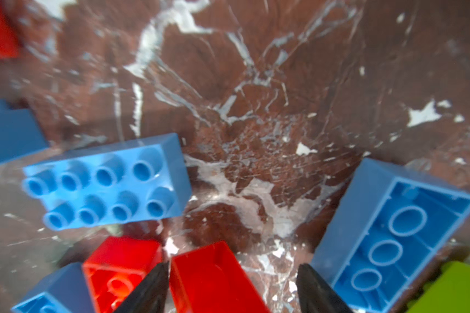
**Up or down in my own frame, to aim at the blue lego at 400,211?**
Up.

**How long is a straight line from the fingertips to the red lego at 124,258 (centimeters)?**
5 cm.

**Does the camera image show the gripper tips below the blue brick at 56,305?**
No.

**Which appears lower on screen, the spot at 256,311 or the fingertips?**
The spot at 256,311.

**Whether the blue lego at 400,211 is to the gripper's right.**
Yes.

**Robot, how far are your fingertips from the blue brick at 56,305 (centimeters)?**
11 cm.

